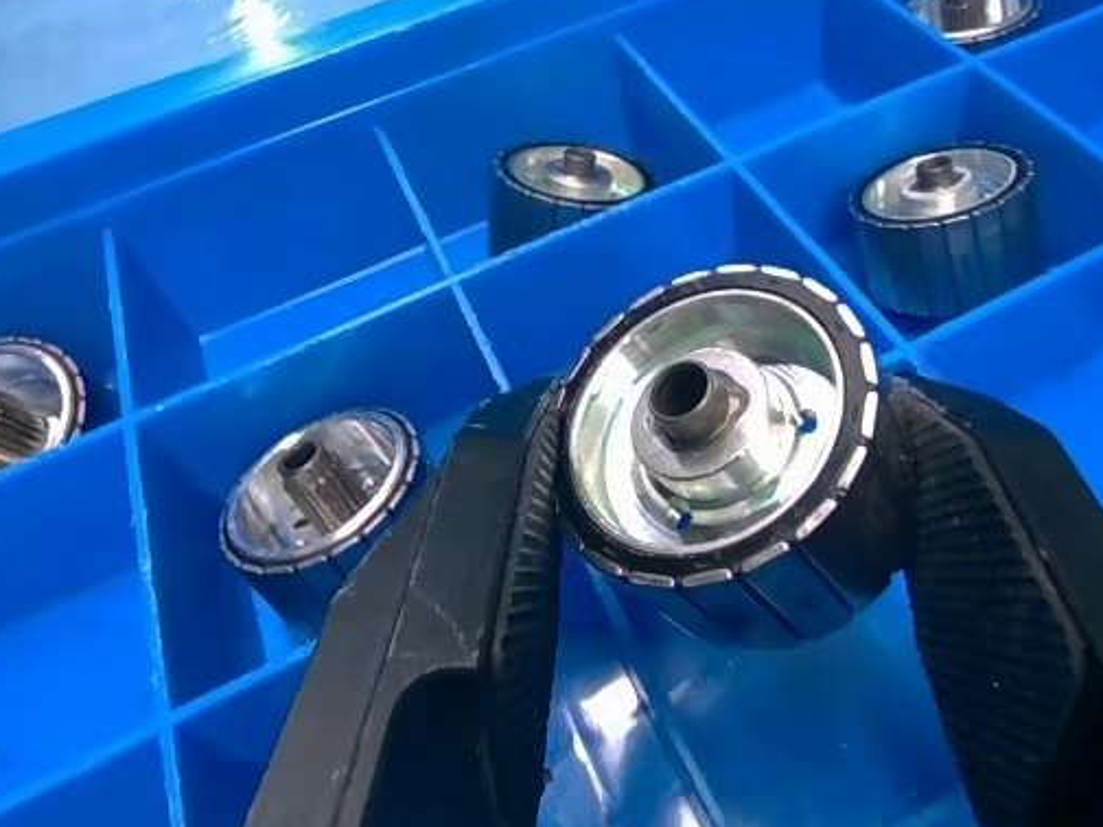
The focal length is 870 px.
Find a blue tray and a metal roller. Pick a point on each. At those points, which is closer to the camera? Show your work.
Blue tray: pixel (108, 224), depth ≈ 15.6 cm
Metal roller: pixel (727, 447), depth ≈ 8.3 cm
Compare the depths: 8.3 < 15.6
Answer: metal roller
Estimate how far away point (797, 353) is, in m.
0.093
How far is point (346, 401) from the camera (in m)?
0.148
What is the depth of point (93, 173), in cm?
15.0
